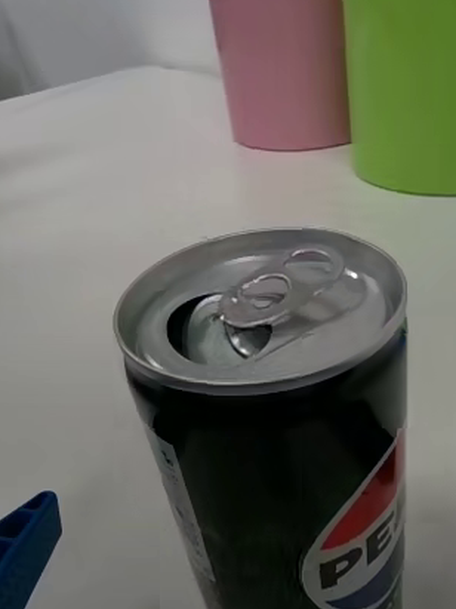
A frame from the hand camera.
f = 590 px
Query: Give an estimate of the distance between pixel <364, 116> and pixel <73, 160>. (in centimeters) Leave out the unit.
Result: 30.0
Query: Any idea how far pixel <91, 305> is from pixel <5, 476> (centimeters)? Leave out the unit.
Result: 12.3
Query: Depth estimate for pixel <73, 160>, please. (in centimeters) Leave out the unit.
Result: 57.9
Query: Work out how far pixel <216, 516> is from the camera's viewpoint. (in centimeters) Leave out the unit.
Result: 10.3
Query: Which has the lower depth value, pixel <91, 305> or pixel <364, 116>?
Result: pixel <91, 305>
